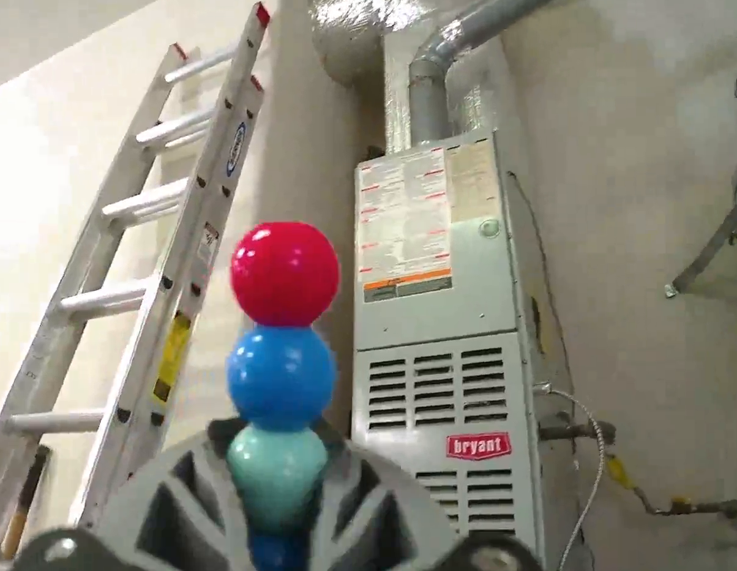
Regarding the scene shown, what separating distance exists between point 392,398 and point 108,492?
561mm

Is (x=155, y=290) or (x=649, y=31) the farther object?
(x=649, y=31)

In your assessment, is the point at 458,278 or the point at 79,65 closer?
the point at 458,278

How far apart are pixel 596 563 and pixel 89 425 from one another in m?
1.317

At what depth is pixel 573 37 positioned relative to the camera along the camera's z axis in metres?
2.344

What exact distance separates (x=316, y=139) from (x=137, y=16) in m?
1.100

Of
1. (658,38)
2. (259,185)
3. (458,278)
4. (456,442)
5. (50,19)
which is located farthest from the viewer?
(50,19)

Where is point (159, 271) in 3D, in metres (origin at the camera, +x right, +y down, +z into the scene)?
(-0.431, -0.031, 1.201)

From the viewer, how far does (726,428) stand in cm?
158.5

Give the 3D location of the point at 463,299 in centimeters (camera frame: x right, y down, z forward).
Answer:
(19.4, 2.7, 122.8)

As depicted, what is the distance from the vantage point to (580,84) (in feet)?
7.352

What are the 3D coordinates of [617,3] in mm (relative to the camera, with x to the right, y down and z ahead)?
(1003, -1107, 2328)

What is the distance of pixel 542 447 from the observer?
1.102m

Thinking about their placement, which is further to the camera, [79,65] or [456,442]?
[79,65]

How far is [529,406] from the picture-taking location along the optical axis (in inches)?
42.80

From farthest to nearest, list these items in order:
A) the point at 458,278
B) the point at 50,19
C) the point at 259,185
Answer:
the point at 50,19 > the point at 259,185 > the point at 458,278

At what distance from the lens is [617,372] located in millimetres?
1770

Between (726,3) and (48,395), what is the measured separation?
2592mm

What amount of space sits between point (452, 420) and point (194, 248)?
663 millimetres

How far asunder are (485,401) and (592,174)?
1.247 metres

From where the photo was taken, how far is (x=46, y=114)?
231.7 centimetres

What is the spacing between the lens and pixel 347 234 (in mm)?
2123

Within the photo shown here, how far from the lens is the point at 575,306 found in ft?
6.253
